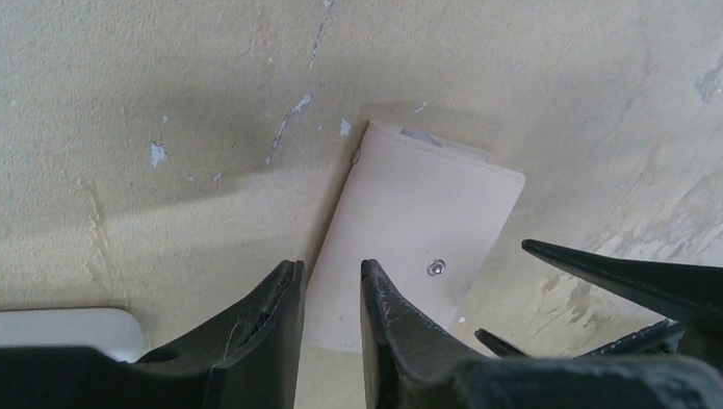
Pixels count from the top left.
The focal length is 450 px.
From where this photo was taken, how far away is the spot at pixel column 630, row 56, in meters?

0.245 meters

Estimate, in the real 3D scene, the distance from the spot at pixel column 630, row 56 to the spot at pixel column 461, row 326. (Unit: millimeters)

186 millimeters

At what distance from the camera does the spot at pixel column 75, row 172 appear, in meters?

0.140 meters

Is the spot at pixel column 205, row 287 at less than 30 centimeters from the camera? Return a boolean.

true

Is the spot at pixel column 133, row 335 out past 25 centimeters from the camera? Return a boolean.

false

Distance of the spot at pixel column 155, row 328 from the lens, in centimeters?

18.2 centimeters

